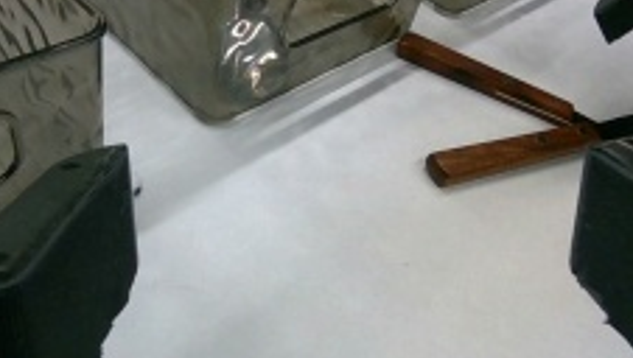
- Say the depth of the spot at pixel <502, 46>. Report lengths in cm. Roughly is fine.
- About 37 centimetres from the camera.
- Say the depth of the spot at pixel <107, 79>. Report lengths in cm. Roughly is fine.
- About 28 centimetres from the camera.
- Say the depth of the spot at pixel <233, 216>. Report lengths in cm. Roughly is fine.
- About 24 centimetres from the camera.
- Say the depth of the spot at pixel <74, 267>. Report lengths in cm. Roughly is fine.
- About 8 centimetres from the camera.
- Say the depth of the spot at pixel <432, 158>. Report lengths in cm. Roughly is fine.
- About 27 centimetres from the camera.
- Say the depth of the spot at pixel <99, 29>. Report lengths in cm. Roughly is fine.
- About 18 centimetres from the camera.
